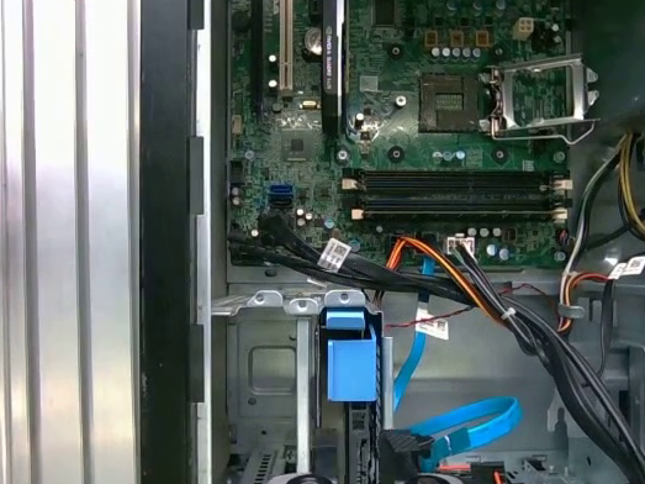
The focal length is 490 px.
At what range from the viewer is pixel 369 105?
0.356 meters

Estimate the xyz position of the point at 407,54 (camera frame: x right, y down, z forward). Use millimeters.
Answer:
(62, -135, 358)

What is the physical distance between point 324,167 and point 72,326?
8.85 inches

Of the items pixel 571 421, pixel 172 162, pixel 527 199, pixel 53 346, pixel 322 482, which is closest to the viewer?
pixel 322 482

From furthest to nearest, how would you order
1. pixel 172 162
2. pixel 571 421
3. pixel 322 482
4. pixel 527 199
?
1. pixel 527 199
2. pixel 571 421
3. pixel 172 162
4. pixel 322 482

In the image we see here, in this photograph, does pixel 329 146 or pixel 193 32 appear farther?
pixel 329 146

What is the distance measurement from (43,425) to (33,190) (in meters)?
0.178

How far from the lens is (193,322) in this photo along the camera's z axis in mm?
197

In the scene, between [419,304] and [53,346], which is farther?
[53,346]

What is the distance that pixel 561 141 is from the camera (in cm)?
35.2

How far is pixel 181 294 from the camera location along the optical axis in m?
0.193

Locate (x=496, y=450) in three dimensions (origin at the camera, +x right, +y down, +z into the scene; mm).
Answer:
(132, 158, 362)

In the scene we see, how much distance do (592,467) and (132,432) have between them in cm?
33.0

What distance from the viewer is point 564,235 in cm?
34.6

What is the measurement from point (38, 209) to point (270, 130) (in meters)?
0.187

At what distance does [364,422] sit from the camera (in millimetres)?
211

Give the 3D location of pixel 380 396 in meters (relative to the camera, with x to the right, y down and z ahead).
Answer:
(0.026, 0.068, 0.212)

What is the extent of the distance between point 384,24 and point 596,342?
0.259 m

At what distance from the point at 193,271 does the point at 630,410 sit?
333 millimetres

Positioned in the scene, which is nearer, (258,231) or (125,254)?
(258,231)

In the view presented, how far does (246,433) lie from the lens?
1.174 ft

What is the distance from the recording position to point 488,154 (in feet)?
1.160

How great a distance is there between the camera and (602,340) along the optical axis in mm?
279
